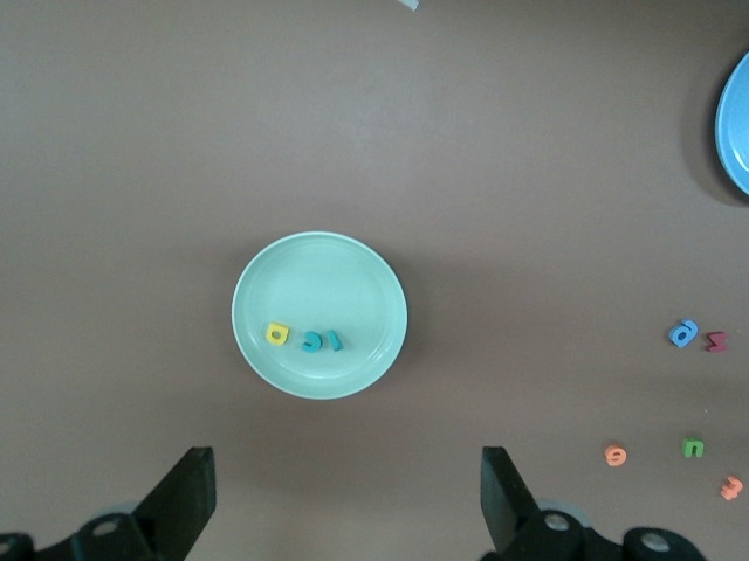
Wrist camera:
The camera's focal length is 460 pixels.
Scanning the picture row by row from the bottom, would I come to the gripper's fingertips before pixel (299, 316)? Yes.
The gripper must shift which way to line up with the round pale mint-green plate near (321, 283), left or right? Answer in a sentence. The round pale mint-green plate near (321, 283) is positioned to the gripper's left.
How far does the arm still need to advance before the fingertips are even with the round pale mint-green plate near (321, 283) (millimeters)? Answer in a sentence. Ignoring sideways offset, the round pale mint-green plate near (321, 283) is ahead of the fingertips along the gripper's pointing direction by 366 millimeters.
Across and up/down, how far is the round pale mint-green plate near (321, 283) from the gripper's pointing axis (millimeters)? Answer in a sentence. Aligning the claw with the round pale mint-green plate near (321, 283) in the gripper frame takes 56 millimeters to the left and 33 millimeters up.
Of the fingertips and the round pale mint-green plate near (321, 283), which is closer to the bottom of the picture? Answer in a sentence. The fingertips are closer to the bottom edge than the round pale mint-green plate near (321, 283).
